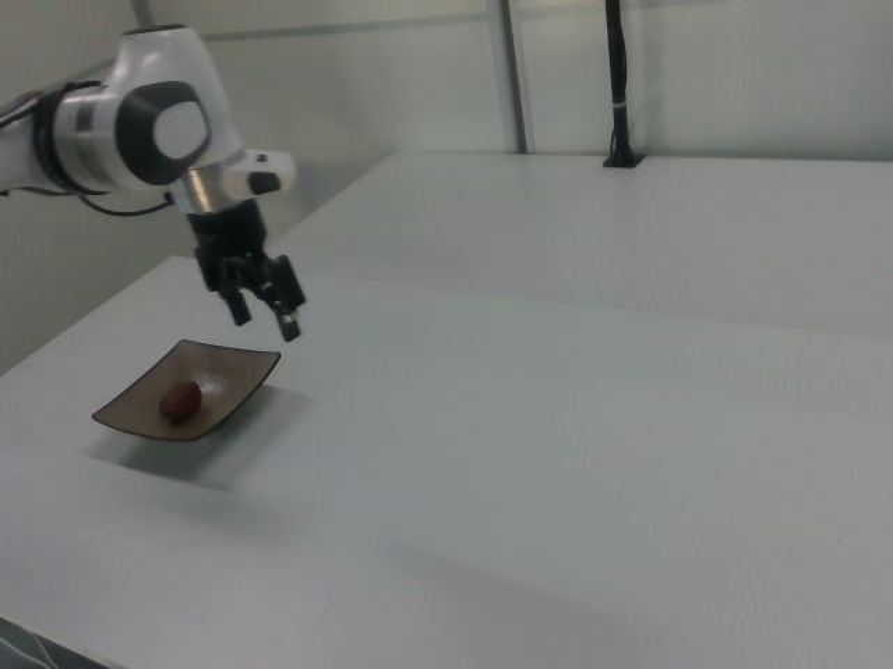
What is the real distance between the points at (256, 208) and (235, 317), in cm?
15.8
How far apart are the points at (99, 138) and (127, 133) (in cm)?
2.7
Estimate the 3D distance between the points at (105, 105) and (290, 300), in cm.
27.6
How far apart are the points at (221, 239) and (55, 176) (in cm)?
17.3
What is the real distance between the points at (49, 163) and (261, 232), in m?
0.223
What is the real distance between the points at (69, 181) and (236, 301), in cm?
26.3
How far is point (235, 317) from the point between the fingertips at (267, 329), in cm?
4.7
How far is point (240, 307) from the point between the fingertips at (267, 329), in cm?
4.8
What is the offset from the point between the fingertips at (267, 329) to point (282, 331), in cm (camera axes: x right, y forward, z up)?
2.7, -4.4, -0.2
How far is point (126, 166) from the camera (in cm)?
75.5
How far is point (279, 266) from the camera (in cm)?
91.0
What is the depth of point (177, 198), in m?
0.881
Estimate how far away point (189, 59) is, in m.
0.812
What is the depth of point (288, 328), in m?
0.953
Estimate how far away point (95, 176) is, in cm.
77.6
